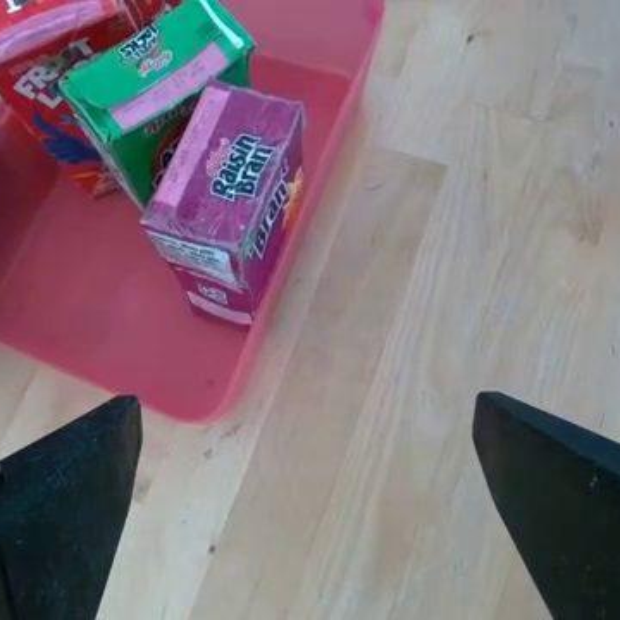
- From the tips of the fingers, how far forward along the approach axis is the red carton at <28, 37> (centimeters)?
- About 17.2 centimeters.
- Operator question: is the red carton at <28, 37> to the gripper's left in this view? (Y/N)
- Y.
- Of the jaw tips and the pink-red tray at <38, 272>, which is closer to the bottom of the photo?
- The jaw tips are nearer the bottom of the photo than the pink-red tray at <38, 272>.
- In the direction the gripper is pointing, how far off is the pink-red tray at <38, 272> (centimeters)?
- The pink-red tray at <38, 272>: 24.3 centimeters.
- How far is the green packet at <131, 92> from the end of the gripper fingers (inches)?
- The fingertips are 7.0 inches from the green packet at <131, 92>.
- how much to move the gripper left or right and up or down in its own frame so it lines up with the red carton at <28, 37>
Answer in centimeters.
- The alignment correction needed for the red carton at <28, 37> in gripper coordinates is 10.9 centimeters left and 8.7 centimeters up.
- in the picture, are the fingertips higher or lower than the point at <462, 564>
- The fingertips are higher in the picture.
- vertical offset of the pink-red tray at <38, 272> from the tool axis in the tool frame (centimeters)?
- The up/down offset of the pink-red tray at <38, 272> from the tool axis, in the end effector's frame, is 3.9 centimeters down.
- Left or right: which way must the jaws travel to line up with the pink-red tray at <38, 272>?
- Left!
